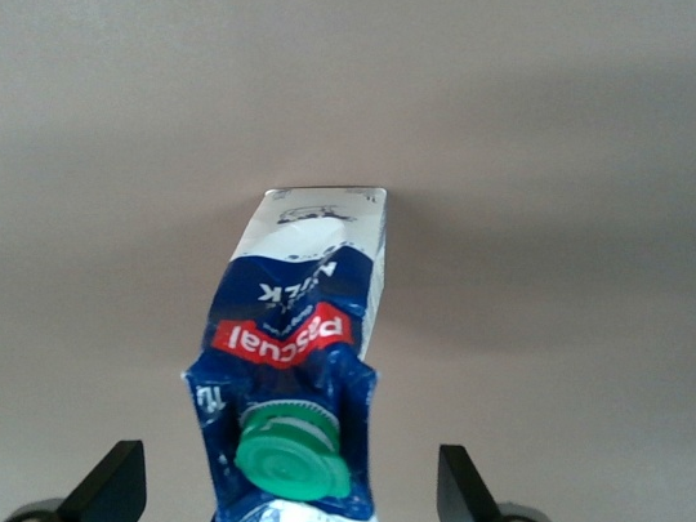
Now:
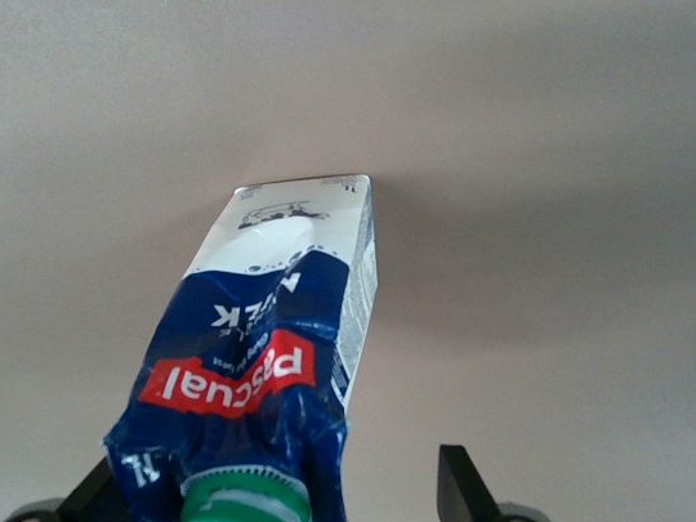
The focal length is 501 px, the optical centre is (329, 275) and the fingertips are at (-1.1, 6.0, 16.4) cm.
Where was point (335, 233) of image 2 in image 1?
[362, 234]
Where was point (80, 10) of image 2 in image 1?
[149, 24]
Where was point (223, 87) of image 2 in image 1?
[266, 100]
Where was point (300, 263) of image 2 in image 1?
[335, 255]
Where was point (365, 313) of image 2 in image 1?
[374, 309]
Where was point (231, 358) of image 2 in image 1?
[276, 325]
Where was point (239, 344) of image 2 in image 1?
[282, 315]
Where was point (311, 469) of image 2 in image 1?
[344, 409]
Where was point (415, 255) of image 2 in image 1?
[419, 263]
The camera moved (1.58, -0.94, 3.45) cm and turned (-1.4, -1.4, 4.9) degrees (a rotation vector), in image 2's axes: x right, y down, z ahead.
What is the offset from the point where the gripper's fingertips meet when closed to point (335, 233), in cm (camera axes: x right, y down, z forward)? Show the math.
Match in image 1: (362, 234)
Lens distortion: small
Without the rotation = (362, 234) rotated by (1.4, 1.4, -4.9) degrees = (370, 218)
Disparity in x = 370 − 335 = 35 px
Pixels from centre = 370 − 329 = 41 px
Depth = (focal length × move right − pixels from centre × move ahead) ÷ disparity = (501 × 1.58 − 41 × 3.45) ÷ 35 = (791.58 − 141.45) ÷ 35 = 650.13 ÷ 35 = 18.6 cm
Right of the camera = (x − centre x) × depth ÷ focal length = (335 − 329) × 18.6 ÷ 501 = 0.2 cm
Down from the camera = (y − centre y) × depth ÷ focal length = (233 − 275) × 18.6 ÷ 501 = -1.6 cm
Offset = (right, down, depth) − fingertips = (0.2, -1.6, 18.6) − (-1.1, 6.0, 16.4) = (1.3, -7.6, 2.2) cm
Would closing now pinch that exact spot? no
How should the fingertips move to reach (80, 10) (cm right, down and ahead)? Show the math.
Match in image 1: (149, 24)
Lens distortion: small
Without the rotation = (149, 24) rotated by (1.4, 1.4, -4.9) degrees = (139, 27)
Disparity in x = 139 − 80 = 59 px
Pixels from centre = 139 − 329 = -190 px
Depth = (focal length × move right − pixels from centre × move ahead) ÷ disparity = (501 × 1.58 − (-190) × 3.45) ÷ 59 = (791.58 − (-655.5)) ÷ 59 = 1447.08 ÷ 59 = 24.5 cm
Right of the camera ≈ -12.3 cm
Down from the camera ≈ -13.1 cm
Offset = (right, down, depth) − fingertips = (-12.3, -13.1, 24.5) − (-1.1, 6.0, 16.4) = (-11.2, -19.1, 8.1) cm
Would closing now pinch that exact spot? no
